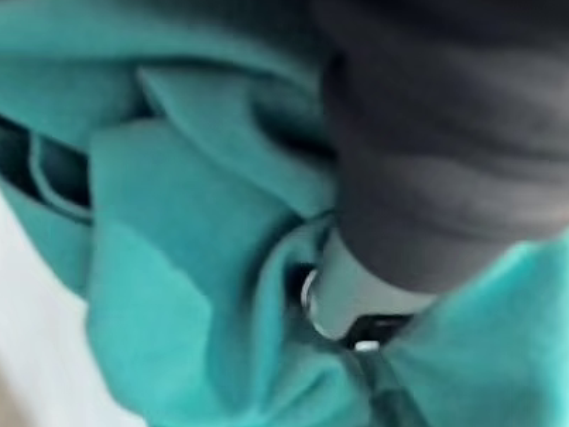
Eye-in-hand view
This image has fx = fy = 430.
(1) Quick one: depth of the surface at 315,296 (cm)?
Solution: roughly 8.2 cm
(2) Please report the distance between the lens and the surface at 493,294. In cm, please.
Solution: roughly 8.2 cm
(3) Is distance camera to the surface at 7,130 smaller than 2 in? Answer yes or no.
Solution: no
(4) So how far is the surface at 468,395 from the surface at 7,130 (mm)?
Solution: roughly 109 mm
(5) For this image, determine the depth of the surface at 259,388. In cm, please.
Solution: roughly 8.6 cm
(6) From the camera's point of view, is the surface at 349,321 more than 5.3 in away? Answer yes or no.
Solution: no
